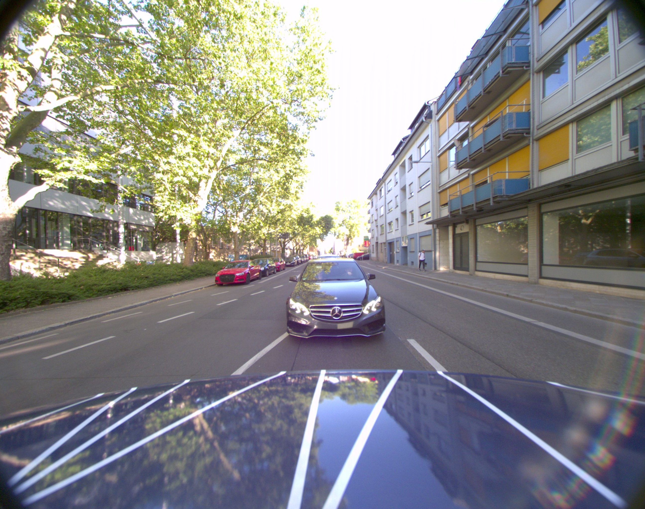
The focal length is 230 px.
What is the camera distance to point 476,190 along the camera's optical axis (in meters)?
10.9

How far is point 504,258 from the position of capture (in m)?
13.3

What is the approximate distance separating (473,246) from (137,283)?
17981 millimetres

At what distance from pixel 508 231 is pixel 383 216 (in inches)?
851

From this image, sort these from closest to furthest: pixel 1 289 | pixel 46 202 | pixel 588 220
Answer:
pixel 1 289, pixel 588 220, pixel 46 202

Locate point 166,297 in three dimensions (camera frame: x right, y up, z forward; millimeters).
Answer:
(-6821, -1738, 9832)

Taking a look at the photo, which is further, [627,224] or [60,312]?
[627,224]

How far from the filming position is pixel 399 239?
2708cm

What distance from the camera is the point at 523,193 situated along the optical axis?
9488 mm

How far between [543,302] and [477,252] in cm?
659

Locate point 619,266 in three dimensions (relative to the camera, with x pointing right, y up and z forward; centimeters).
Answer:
(1719, -53, 1315)

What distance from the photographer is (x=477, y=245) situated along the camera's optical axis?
43.2 ft

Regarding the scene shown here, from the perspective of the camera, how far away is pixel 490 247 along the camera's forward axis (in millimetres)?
13243

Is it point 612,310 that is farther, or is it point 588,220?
point 588,220

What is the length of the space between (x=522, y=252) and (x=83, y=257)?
92.7 ft

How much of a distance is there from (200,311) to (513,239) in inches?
644

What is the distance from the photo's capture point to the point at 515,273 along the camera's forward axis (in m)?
10.5

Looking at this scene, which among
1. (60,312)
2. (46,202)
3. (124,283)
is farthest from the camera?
(46,202)

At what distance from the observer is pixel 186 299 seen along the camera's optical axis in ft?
31.9

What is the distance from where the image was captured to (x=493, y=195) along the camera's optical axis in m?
9.72

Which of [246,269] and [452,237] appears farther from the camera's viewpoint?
[452,237]

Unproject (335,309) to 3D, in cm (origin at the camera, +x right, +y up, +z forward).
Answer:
(18, -85, 365)

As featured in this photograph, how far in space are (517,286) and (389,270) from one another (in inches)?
506
